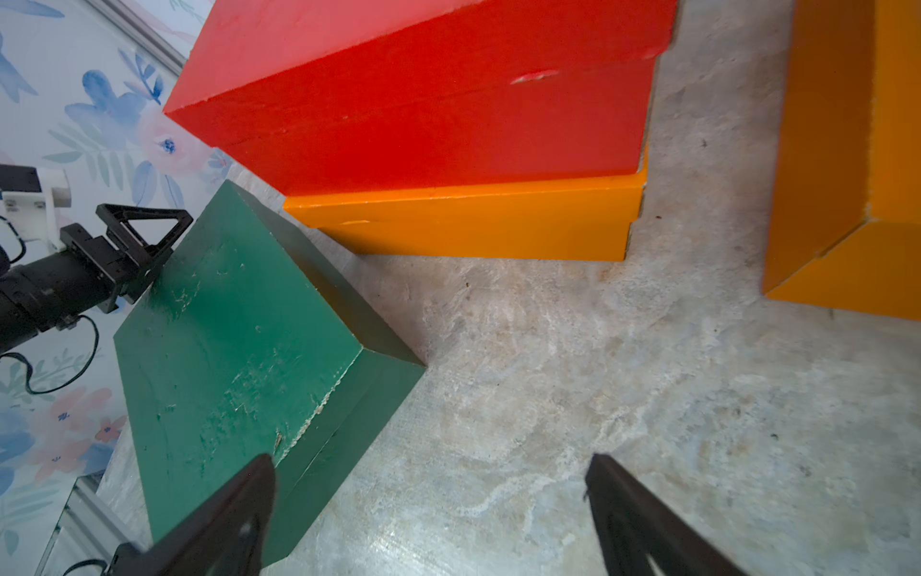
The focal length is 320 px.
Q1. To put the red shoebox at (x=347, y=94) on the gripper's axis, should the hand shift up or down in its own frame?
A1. Up

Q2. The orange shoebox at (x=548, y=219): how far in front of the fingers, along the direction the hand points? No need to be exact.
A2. About 19 cm

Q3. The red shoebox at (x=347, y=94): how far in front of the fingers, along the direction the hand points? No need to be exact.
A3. About 16 cm

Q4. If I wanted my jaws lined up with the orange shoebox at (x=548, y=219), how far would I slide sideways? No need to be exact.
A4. Right: 8 cm

